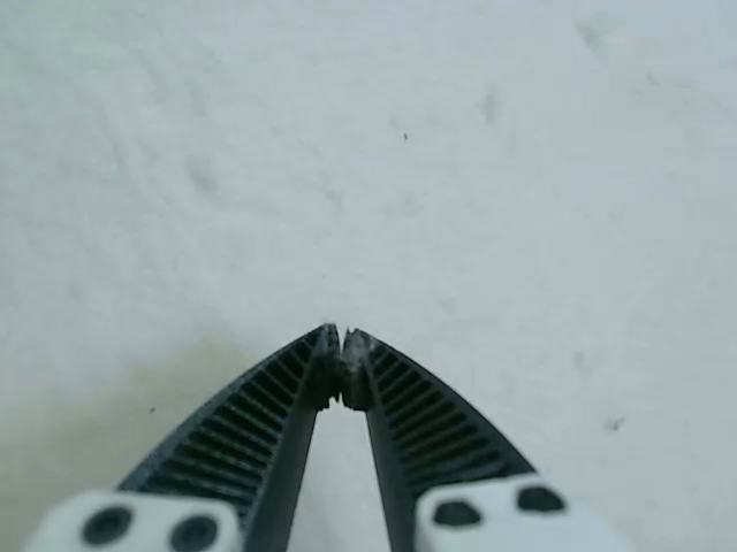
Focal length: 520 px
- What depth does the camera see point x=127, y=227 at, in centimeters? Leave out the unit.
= 14.7
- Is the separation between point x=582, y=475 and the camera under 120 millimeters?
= No
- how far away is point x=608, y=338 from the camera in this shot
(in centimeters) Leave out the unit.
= 16.9
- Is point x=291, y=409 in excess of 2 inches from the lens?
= Yes
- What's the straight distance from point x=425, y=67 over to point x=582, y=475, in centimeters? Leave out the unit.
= 13.9
